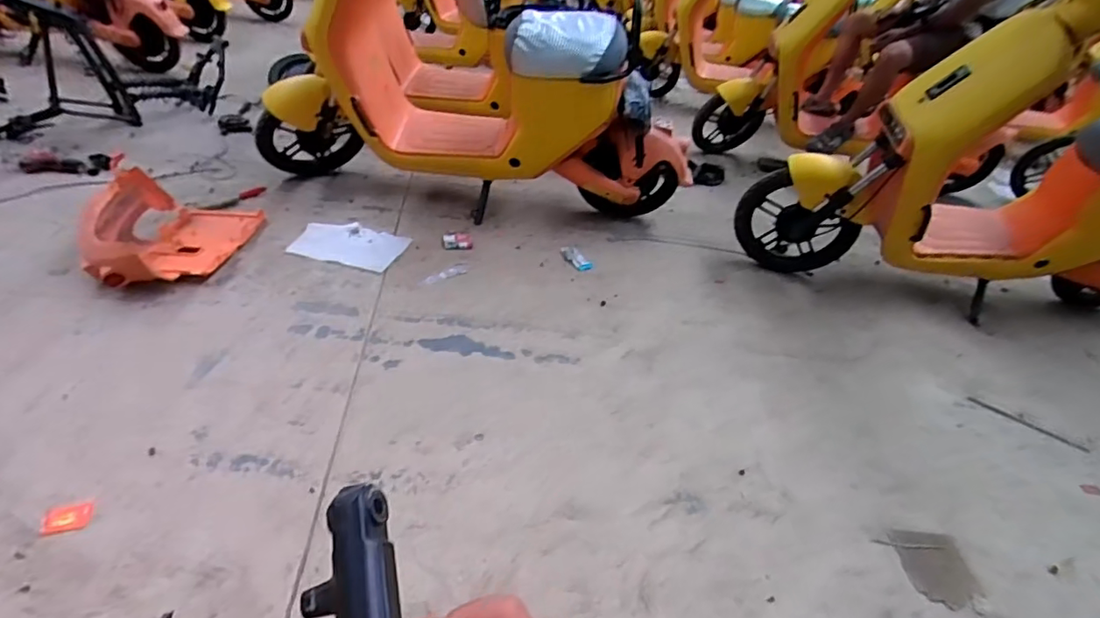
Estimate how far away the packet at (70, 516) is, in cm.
93.8
